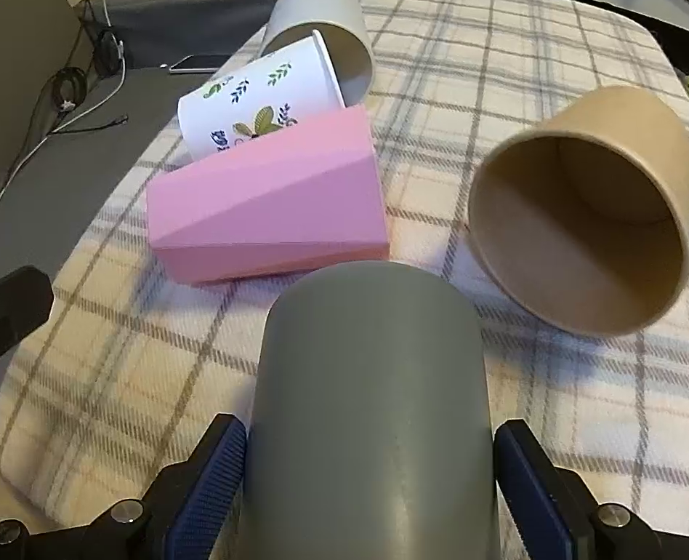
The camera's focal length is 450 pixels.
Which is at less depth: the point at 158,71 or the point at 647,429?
point at 647,429

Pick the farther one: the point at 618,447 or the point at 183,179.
point at 183,179

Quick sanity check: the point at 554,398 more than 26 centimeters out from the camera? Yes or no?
No

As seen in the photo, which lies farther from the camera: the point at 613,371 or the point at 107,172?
point at 107,172

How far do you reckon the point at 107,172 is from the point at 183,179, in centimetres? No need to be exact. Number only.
53

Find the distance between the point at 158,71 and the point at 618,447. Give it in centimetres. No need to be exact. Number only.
92

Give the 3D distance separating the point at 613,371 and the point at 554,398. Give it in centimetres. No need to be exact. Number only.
3

